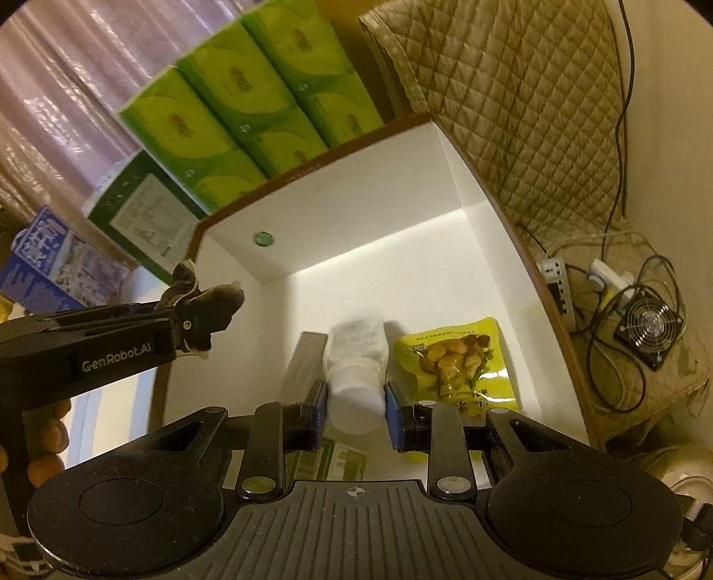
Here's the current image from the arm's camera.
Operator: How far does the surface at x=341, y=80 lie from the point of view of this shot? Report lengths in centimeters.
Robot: about 32.7 centimeters
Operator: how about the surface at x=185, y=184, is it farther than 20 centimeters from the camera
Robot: yes
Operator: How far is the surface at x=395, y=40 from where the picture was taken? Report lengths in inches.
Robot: about 12.6 inches
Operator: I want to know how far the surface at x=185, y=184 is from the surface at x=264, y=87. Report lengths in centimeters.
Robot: about 14.2 centimeters
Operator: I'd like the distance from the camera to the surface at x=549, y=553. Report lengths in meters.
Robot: about 0.035 meters
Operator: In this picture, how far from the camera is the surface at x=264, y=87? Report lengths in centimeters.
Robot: about 29.8 centimeters
